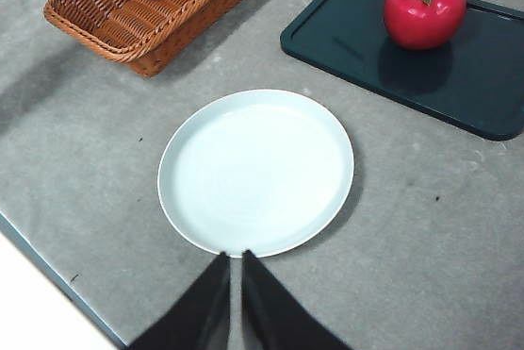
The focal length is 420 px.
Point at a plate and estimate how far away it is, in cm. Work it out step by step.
Position in the image: (254, 171)
Edges: (157, 173), (352, 173)
Apparent span = 352 - 157 = 195 px
True span: about 18.4 cm
Distance from the camera = focal length * true span / apparent span = 420 * 18.4 / 195 = 39.6 cm
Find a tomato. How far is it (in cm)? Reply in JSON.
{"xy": [424, 4], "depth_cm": 39.7}
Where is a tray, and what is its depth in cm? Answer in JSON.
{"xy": [481, 79], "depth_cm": 41.2}
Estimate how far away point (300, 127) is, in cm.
42.6
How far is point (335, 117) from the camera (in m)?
0.430
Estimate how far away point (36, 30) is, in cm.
63.1
